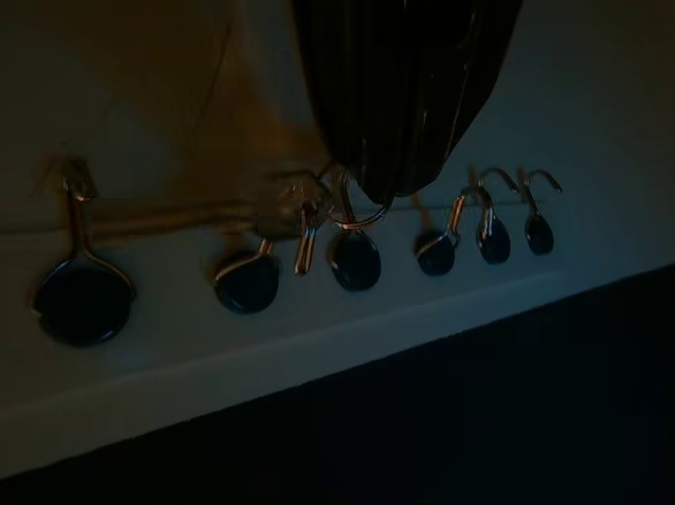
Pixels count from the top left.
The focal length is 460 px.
<question>Find the depth of the surface at [341, 421].</question>
<answer>Approximately 14.8cm.</answer>
<question>Check whether the surface at [184, 358] lies at a greater depth than the surface at [434, 167]. (Y/N)</question>
<answer>Y.</answer>
<question>depth from camera for the surface at [520, 314]</question>
<answer>Approximately 20.8cm.</answer>
